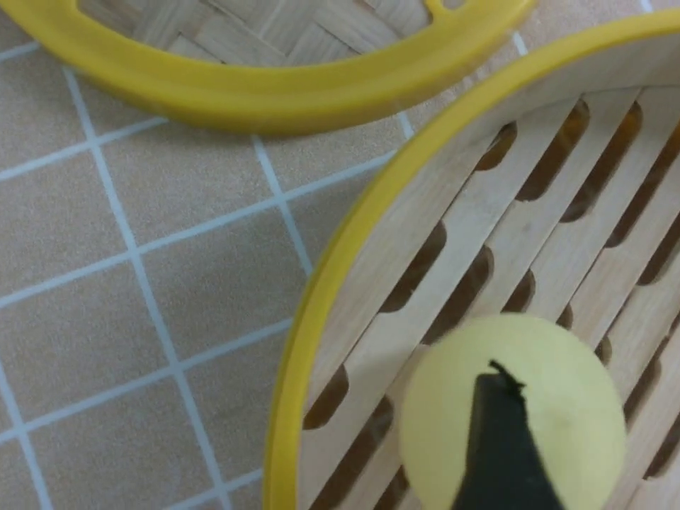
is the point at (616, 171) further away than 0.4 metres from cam no
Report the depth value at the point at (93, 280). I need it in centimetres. 20.6 centimetres
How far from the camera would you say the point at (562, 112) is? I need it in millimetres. 182 millimetres
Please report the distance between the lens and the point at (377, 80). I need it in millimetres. 199 millimetres
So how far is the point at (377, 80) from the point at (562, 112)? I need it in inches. 2.2 inches
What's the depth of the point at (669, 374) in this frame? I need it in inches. 6.9 inches
